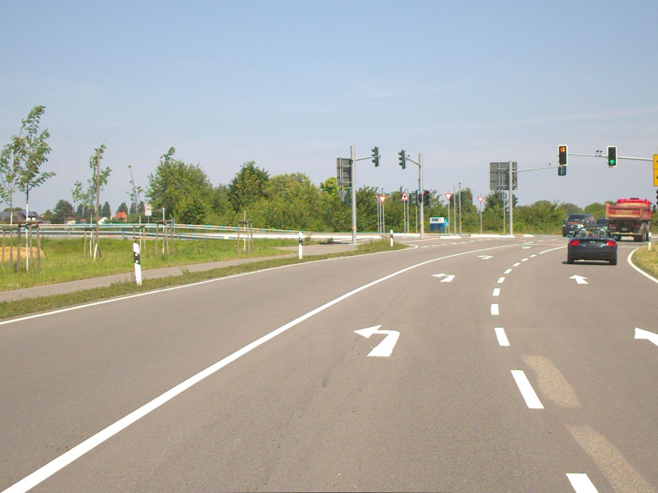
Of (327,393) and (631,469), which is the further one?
(327,393)

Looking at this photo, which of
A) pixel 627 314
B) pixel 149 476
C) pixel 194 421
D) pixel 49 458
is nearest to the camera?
pixel 149 476

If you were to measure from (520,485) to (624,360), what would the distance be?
25.7 feet

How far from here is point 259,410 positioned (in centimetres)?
1133

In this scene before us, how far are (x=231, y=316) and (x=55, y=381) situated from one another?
8992 mm

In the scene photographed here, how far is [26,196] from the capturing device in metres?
56.4

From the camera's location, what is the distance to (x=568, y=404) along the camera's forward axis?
1189 cm

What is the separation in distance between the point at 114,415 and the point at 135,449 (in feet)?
5.44

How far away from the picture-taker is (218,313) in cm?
2281

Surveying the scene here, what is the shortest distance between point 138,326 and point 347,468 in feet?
37.9

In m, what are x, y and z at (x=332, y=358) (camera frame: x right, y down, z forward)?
(0.03, 1.23, 15.61)

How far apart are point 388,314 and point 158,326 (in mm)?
4563

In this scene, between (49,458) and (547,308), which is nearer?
(49,458)

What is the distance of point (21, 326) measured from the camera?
19.6 m

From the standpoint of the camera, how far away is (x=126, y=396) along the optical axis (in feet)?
39.9

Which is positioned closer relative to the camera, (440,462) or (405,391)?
(440,462)

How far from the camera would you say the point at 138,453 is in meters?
9.20

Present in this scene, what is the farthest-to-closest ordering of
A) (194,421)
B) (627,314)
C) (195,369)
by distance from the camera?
1. (627,314)
2. (195,369)
3. (194,421)

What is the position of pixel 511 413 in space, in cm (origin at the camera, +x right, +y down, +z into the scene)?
(145, 132, 1121)

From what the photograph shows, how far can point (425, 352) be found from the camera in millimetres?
16543

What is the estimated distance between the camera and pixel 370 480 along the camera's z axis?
8.37m

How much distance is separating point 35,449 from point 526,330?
38.5 ft

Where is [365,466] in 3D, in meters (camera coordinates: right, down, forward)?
(0.23, 1.36, 8.72)
